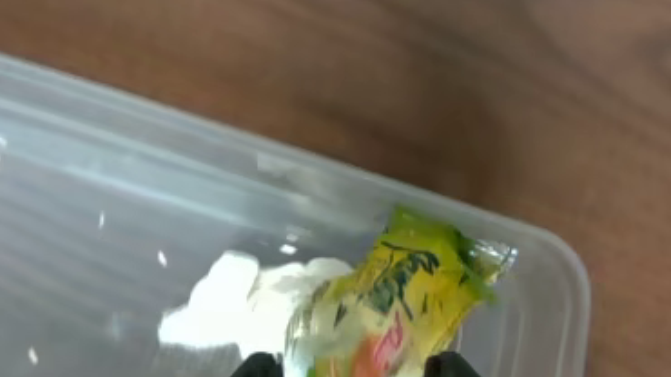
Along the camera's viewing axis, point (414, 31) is 32.1 centimetres out.
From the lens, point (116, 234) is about 27.5 centimetres away.
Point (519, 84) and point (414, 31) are 6.4 centimetres apart.
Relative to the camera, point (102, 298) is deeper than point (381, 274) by 7.3 centimetres.
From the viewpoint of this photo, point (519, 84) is 31.5 centimetres away.
